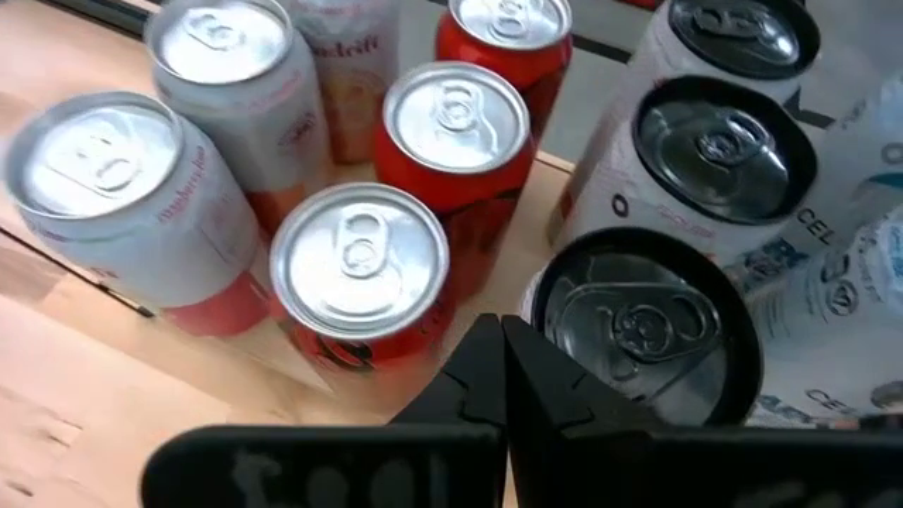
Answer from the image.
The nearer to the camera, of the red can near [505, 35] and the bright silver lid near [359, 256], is the bright silver lid.
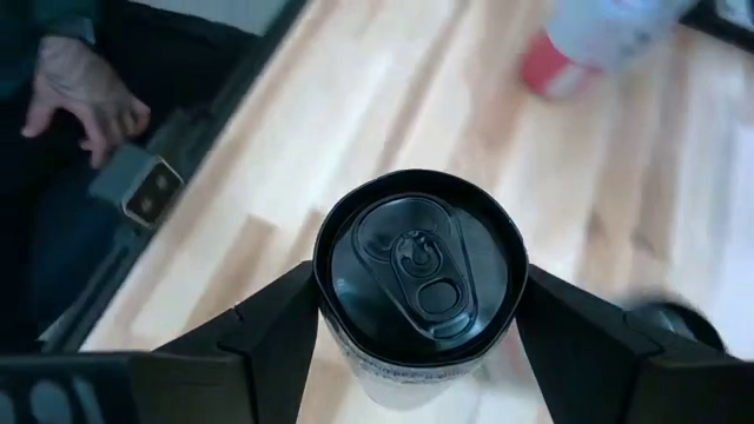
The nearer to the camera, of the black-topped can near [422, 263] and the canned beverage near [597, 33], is the black-topped can.
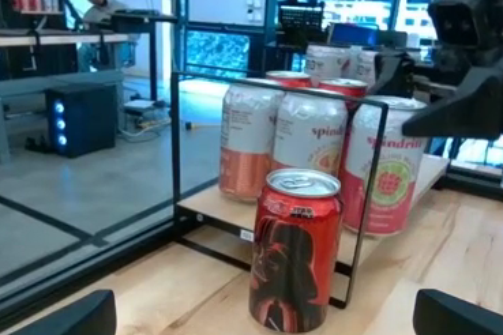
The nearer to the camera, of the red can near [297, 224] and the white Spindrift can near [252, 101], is the red can.
